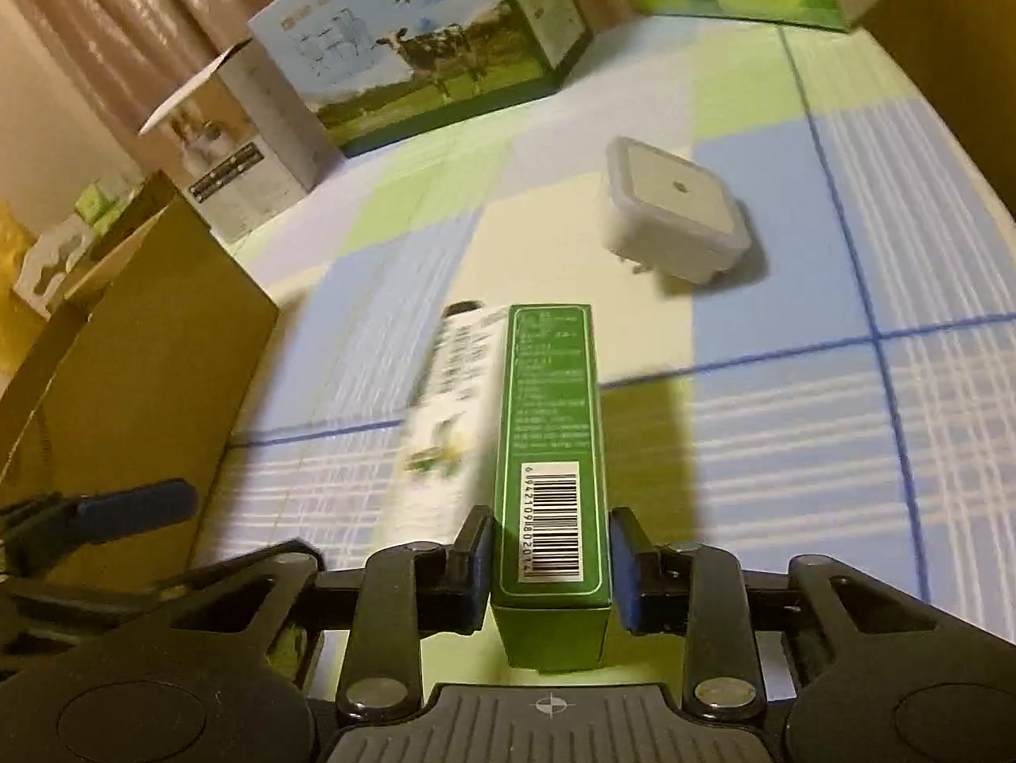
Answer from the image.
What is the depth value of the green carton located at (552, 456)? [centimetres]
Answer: 14.2
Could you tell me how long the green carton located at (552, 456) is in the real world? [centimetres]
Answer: 10.5
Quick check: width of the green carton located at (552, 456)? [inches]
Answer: 1.0
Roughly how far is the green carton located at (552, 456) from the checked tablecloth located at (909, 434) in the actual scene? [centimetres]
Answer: 13.0
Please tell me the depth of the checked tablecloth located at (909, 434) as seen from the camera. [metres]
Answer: 0.180
